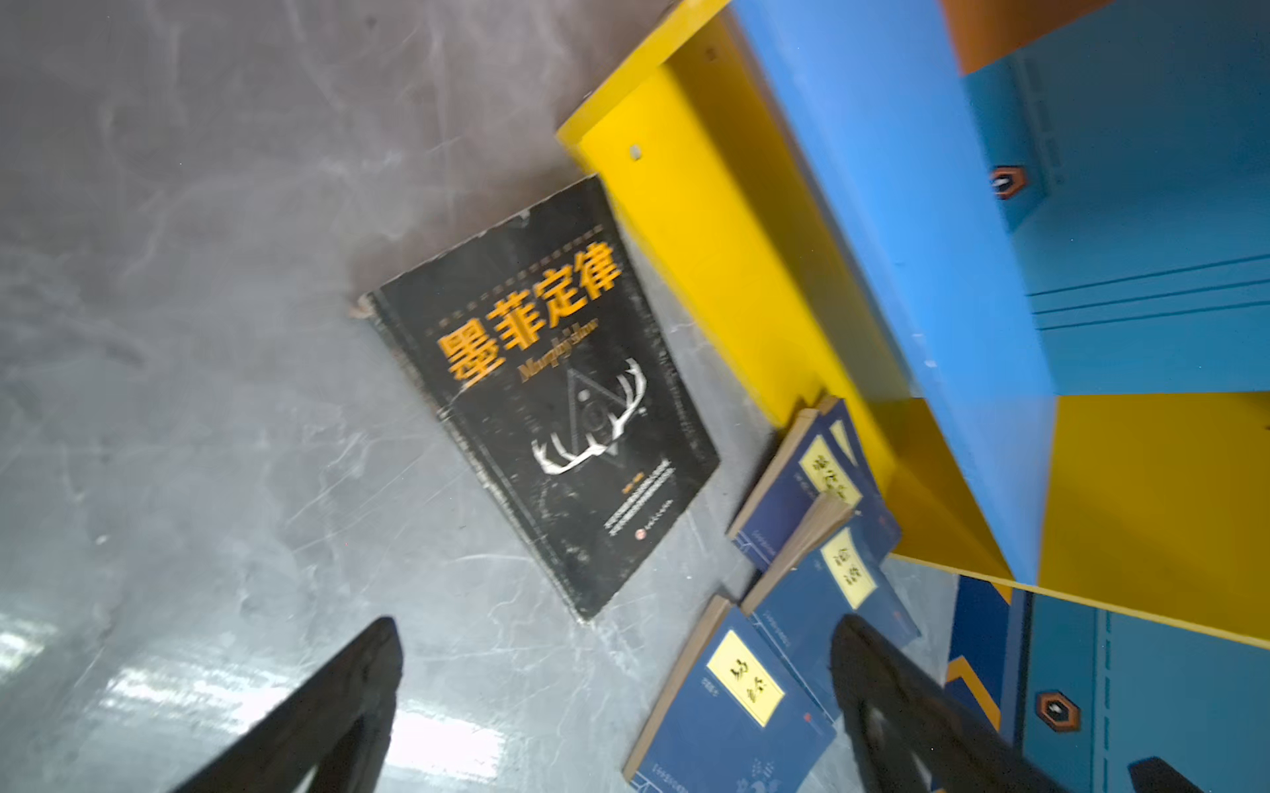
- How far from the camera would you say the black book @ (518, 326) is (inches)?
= 9.7
